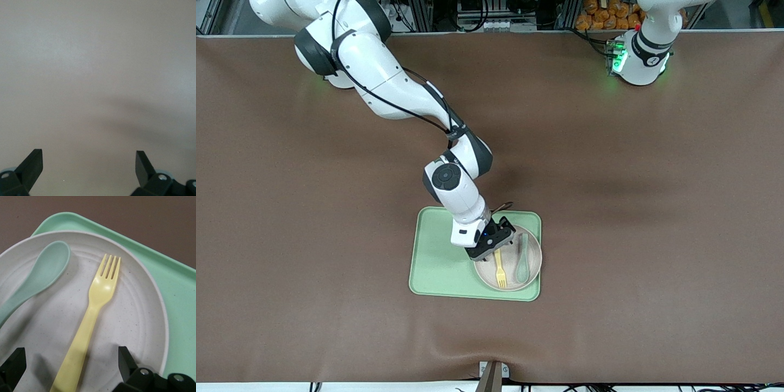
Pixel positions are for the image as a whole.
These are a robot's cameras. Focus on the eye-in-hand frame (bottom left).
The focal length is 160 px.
Question: In the direction the gripper is pointing, how far off is the plate at column 61, row 314? Use a full sentence.
Answer: The plate at column 61, row 314 lies ahead of the gripper tips, along the gripper axis, by 1.1 cm.

Question: Operator question: is the spoon at column 25, row 294 to the gripper's left in this view? Return a boolean.
Answer: True

Question: Where is the tray at column 192, row 318 relative to my fingertips, in my own frame? Use a full sentence.
Answer: Relative to the gripper's fingertips, the tray at column 192, row 318 is positioned 12.1 cm right, 3.6 cm up and 0.3 cm back.

Question: Please tell me the depth of the fork at column 90, row 322 as seen from the camera. Use a full sentence.
Answer: The fork at column 90, row 322 appears at a camera distance of 15.8 cm.

Question: gripper has to go left to reach the plate at column 61, row 314? Return a boolean.
Answer: True

Question: Camera-to-spoon at column 25, row 294 range? Use a full sentence.
Answer: By my estimate, the spoon at column 25, row 294 is 15.5 cm from the camera.

